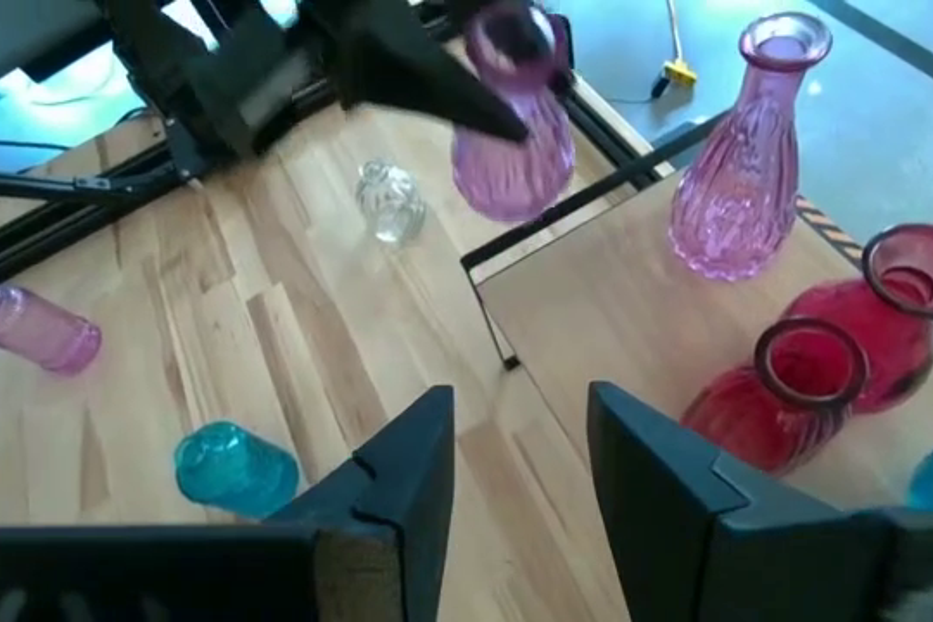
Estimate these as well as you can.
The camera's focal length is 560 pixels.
How far does the TCP still need to travel forward to reach the level of the tall pink vase at (743,159)? Roughly is fine.
191mm
By how much, and which way, is the tall pink vase at (743,159) off to the side of the gripper? Roughly is fine.
Right 126mm
How far ahead of the fingertips, in the direction they point, is the pink ribbed vase at (510,142)? Roughly is fine.
138mm
how far up or down should you move the gripper, in its own frame, to line up on the pink ribbed vase at (510,142)? Roughly is fine.
Up 39mm
